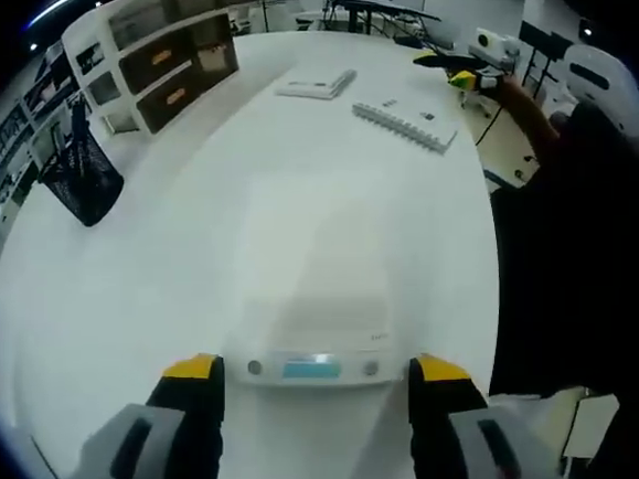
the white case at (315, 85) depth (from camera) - 0.264 m
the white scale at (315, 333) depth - 0.128 m
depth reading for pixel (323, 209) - 0.173 m
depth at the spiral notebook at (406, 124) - 0.217 m
